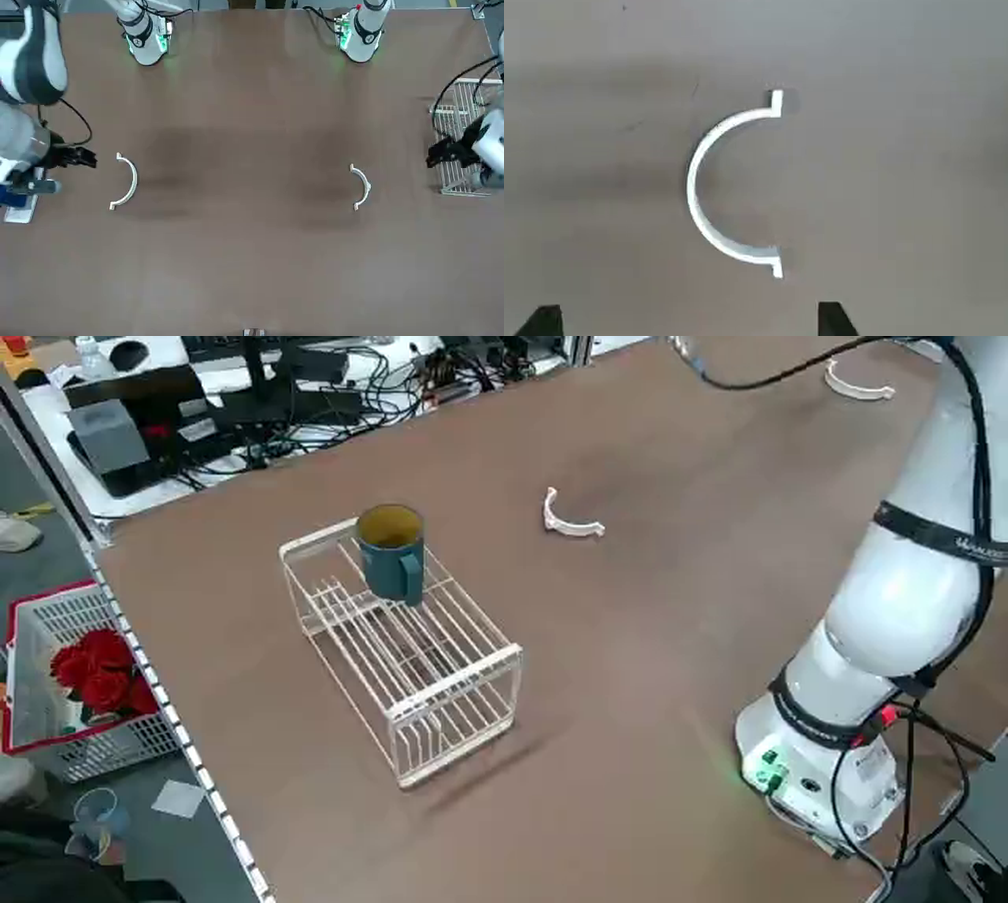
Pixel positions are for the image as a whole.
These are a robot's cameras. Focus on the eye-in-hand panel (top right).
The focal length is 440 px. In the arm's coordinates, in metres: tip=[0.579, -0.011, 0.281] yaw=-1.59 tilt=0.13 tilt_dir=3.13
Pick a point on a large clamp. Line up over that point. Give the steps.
Large clamp: at (693, 182)
Spot straight below the gripper: (709, 139)
Gap right in the image ≈ -0.017 m
Gap up in the image ≈ -0.043 m
Image right, in the arm's axes = (cos(yaw), sin(yaw)) = (cos(-1.59), sin(-1.59)) = (-0.019, -1.000)
Image up, in the arm's axes = (-sin(yaw), cos(yaw)) = (1.000, -0.019)
Move = gap right × image right + gap up × image up = -0.017 × (-0.019, -1.000) + (-0.043) × (1.000, -0.019) = (-0.043, 0.018) m
Target = tip + move = (0.579, -0.011) + (-0.043, 0.018) = (0.536, 0.007) m
Distance to move = √((-0.043)² + 0.018²) = 0.047 m
Lined up before the move (within 0.02 m)? 0.047 ≥ 0.02, so no
